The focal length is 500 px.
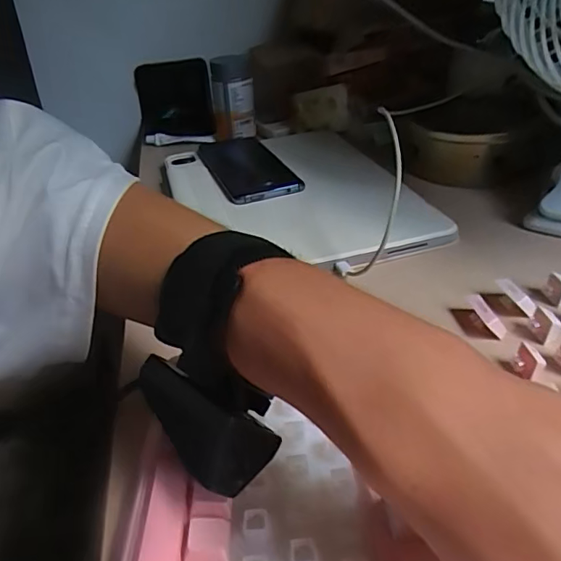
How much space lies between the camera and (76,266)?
0.739 ft

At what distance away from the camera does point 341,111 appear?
59.0cm

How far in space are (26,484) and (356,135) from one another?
863 millimetres

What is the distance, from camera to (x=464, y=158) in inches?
19.16

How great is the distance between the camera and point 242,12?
0.70 metres

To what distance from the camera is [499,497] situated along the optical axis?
128mm

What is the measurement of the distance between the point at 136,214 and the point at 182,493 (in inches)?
4.85

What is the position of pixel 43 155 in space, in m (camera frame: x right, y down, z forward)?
(-0.113, -0.059, 0.228)

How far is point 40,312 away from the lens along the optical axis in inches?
9.54

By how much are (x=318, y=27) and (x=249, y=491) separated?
1.718 feet

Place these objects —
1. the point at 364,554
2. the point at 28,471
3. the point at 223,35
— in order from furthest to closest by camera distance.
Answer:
the point at 28,471 → the point at 223,35 → the point at 364,554

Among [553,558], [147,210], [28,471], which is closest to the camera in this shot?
[553,558]

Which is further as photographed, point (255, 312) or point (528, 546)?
point (255, 312)

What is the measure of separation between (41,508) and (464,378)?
988mm

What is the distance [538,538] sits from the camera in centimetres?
12.4

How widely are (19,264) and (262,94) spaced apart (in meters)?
0.47

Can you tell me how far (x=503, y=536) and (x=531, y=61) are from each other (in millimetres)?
341

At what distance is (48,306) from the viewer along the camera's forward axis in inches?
9.48

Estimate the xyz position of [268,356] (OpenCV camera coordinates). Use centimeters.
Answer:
(-0.4, 2.5, 16.8)

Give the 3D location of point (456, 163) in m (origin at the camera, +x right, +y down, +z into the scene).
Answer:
(0.170, -0.114, 0.490)

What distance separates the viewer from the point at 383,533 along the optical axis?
0.20 m

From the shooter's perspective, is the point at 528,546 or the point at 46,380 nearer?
the point at 528,546

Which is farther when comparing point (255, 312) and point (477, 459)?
point (255, 312)
